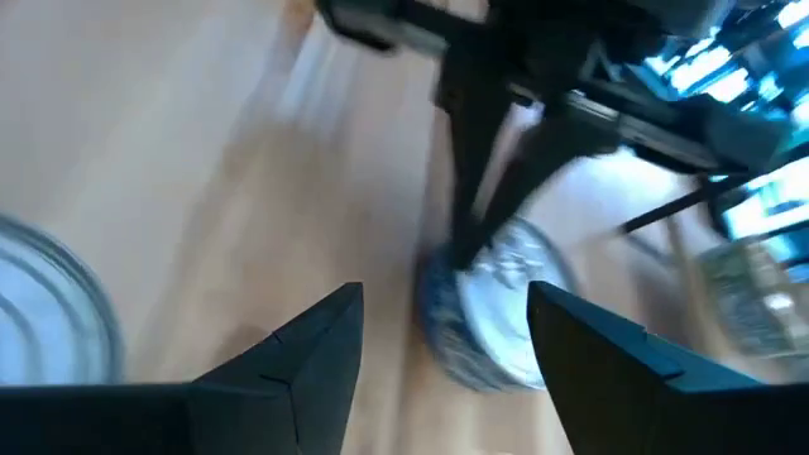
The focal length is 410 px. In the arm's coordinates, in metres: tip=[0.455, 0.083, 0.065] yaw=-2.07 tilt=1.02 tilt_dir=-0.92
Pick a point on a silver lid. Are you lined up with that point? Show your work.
Silver lid: at (60, 345)
Spot straight below the gripper: (336, 353)
Error right in the picture ≈ -0.083 m
Error up in the picture ≈ -0.013 m
Picture right, in the arm's axes = (cos(yaw), sin(yaw)) = (cos(-2.07), sin(-2.07)) = (-0.479, -0.878)
Picture up, in the arm's axes = (-sin(yaw), cos(yaw)) = (0.878, -0.479)
Move = error right × picture right + error up × picture up = -0.083 × (-0.479, -0.878) + (-0.013) × (0.878, -0.479) = (0.028, 0.079) m
Target = tip + move = (0.455, 0.083) + (0.028, 0.079) = (0.483, 0.162) m
Length of the move = √(0.028² + 0.079²) = 0.084 m
Lined up (within 0.02 m)? 0.084 ≥ 0.02, so no
